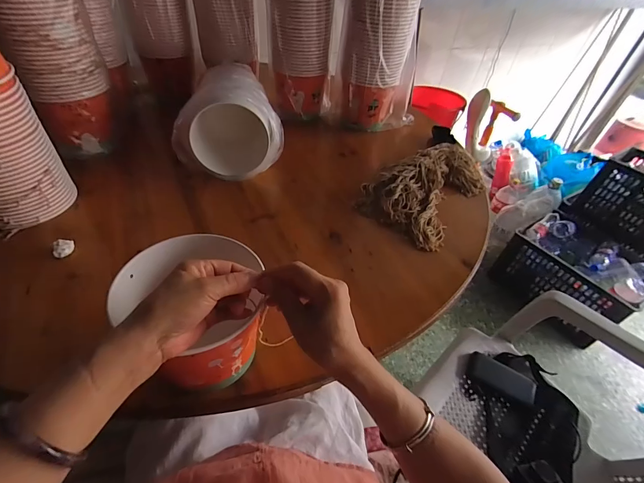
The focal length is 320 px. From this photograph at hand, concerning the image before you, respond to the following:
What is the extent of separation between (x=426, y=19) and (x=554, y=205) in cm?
144.1

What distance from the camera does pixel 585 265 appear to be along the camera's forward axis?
137.4 centimetres

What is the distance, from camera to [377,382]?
0.31 m

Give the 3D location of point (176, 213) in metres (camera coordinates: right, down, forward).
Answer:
(-0.288, -0.055, 0.629)

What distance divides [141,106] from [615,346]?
4.481 ft

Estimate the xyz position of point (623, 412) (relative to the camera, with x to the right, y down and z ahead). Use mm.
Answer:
(1086, 619, 1210)

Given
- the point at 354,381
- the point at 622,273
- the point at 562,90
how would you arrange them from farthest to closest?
the point at 562,90
the point at 622,273
the point at 354,381

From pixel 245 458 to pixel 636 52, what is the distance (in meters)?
2.92

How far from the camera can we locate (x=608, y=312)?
1.29 metres

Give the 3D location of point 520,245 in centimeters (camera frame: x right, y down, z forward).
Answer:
(87.0, 2.1, 147.7)

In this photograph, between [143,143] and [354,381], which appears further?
[143,143]

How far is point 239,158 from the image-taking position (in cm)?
83.0

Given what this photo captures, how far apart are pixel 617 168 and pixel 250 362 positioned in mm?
1690

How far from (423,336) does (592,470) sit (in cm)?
68.8

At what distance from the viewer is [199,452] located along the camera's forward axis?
0.46 meters

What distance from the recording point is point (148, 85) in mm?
963

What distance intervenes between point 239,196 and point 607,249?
4.941 ft

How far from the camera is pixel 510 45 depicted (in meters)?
1.90

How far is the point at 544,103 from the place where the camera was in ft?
7.34

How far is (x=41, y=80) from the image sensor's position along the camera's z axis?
1.992ft

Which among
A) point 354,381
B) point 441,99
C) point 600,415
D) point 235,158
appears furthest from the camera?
point 441,99

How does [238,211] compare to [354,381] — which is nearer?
[354,381]

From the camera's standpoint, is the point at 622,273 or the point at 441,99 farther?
the point at 441,99
